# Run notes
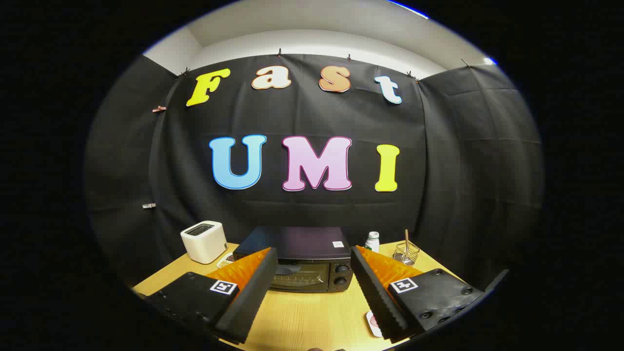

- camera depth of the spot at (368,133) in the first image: 85.6 cm
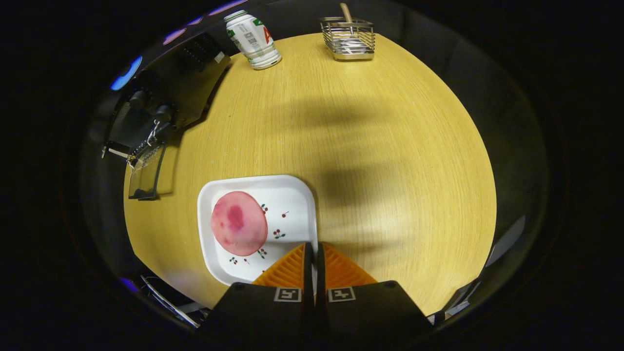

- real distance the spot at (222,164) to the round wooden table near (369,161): 19.3 cm
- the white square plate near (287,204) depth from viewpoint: 16.7 cm
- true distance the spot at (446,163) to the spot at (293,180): 18.5 cm
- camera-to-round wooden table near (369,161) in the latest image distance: 16.4 cm
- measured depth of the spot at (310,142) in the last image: 18.0 cm
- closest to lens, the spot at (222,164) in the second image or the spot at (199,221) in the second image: the spot at (199,221) in the second image
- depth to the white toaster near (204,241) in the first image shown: 47.3 cm
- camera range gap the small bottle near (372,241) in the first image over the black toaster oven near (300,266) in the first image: 14.7 cm
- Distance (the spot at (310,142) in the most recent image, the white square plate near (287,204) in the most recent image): 8.5 cm
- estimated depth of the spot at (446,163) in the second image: 14.7 cm
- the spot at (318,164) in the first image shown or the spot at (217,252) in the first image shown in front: the spot at (217,252) in the first image shown
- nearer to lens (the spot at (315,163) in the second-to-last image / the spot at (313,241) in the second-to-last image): the spot at (313,241) in the second-to-last image
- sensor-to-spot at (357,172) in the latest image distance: 16.4 cm
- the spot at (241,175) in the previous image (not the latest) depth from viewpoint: 75.1 cm
